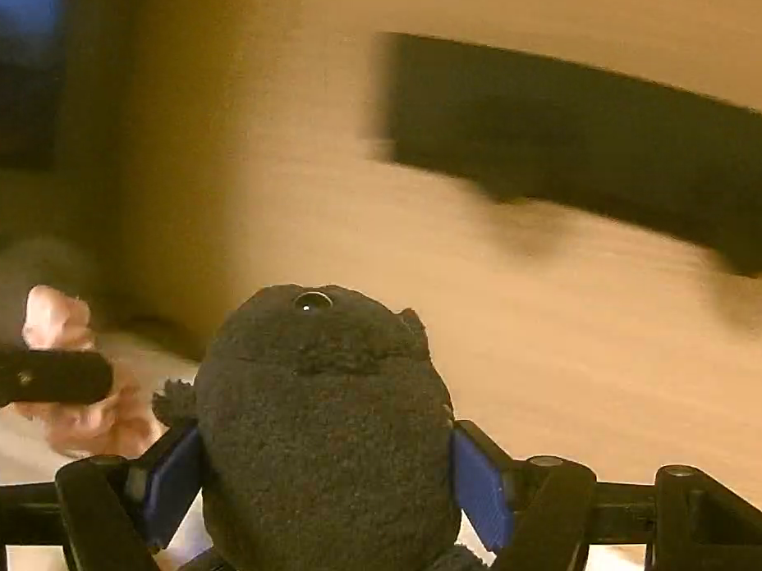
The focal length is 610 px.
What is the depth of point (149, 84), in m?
0.44
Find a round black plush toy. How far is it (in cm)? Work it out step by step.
Pixel: (324, 446)
Edges: (206, 469), (450, 438)
Size in pixels = √((450 − 206)² + (469 − 438)²) = 246 px
True size ≈ 4.6 cm
Depth = focal length × true size / size in pixels = 610 × 4.6 / 246 = 11.4 cm
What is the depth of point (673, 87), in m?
0.28
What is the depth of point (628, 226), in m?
0.32
